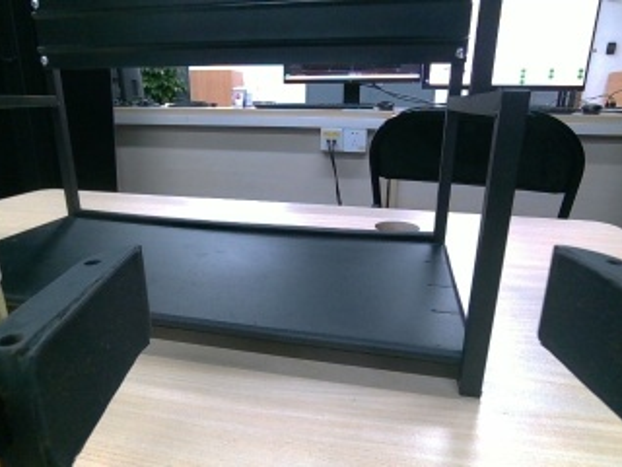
Of the surface at 146,446 and the surface at 420,287, which has the smaller depth?
surface at 146,446

depth of the surface at 205,143
(in metres) Digits only.
1.68

Which is closest to the camera between the surface at 172,193 and the surface at 483,49?
surface at 483,49

depth from camera for the surface at 333,111
(in metres) Digits only.
1.58

Checking: how far is the surface at 276,137 from my camera right now in metres? Digits only.
1.63

How far do you reckon the surface at 172,193 is from the surface at 205,143 in metres? Digits only.
0.27

